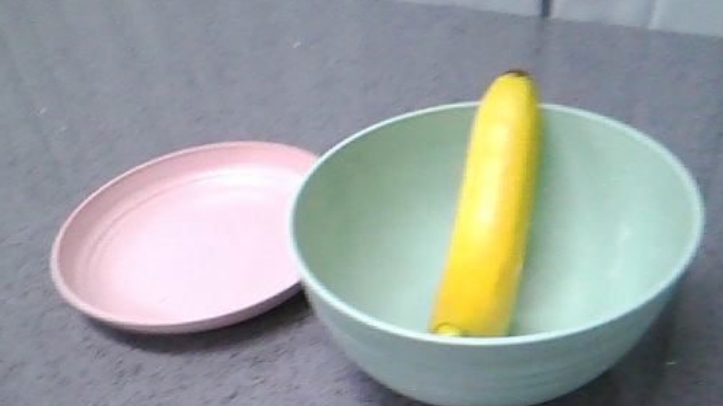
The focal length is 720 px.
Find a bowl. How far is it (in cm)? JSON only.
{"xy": [615, 245], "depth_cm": 39.6}
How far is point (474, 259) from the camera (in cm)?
36.3
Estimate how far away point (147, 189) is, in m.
0.54
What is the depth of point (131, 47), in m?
0.80
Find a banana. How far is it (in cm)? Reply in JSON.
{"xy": [491, 205], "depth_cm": 37.4}
